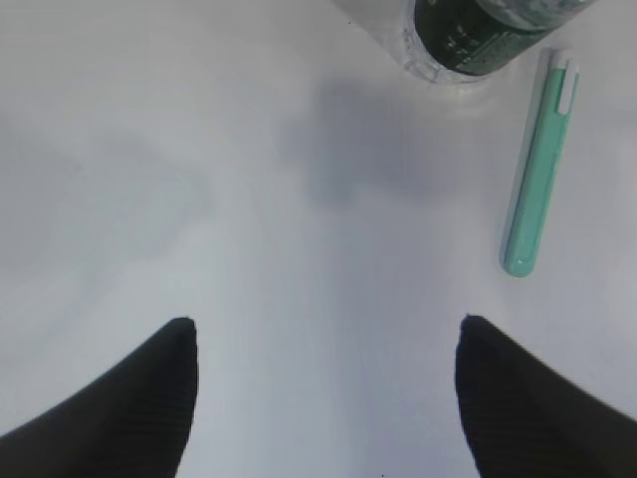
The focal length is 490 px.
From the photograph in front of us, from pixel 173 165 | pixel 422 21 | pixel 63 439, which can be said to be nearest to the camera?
pixel 63 439

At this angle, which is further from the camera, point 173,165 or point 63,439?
point 173,165

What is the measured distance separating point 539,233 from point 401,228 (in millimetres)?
76

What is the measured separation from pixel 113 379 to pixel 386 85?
0.726 feet

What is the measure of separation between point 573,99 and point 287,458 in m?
0.26

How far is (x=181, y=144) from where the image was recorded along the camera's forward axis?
25.7 cm

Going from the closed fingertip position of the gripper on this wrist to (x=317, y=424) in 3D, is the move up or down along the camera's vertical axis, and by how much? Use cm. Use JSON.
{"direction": "down", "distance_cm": 7.4}

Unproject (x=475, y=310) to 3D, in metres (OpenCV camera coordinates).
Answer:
(0.088, 0.049, 0.276)

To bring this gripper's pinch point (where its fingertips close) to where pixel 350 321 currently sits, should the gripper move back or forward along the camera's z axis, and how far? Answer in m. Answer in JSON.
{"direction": "forward", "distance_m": 0.148}

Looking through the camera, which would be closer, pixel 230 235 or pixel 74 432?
pixel 74 432

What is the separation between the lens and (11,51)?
246mm

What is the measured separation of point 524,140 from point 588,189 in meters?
0.05

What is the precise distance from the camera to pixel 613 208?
28.5 centimetres

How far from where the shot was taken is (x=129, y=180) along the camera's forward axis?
254 millimetres

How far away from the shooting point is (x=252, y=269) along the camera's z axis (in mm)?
261

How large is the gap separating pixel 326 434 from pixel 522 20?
0.719 ft

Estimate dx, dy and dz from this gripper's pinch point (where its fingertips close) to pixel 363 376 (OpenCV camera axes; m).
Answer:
(0.022, 0.049, 0.149)

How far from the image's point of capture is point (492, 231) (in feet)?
0.91

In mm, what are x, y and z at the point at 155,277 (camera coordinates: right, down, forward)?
(-85, 28, 255)

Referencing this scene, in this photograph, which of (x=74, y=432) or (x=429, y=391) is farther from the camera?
(x=429, y=391)

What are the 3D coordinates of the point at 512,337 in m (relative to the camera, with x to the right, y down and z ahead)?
(0.109, 0.064, 0.278)

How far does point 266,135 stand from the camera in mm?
262

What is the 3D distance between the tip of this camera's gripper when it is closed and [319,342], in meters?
0.15

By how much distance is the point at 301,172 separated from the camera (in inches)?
10.40

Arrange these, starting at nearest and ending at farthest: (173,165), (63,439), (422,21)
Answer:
(63,439)
(422,21)
(173,165)

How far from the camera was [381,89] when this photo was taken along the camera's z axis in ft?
0.88
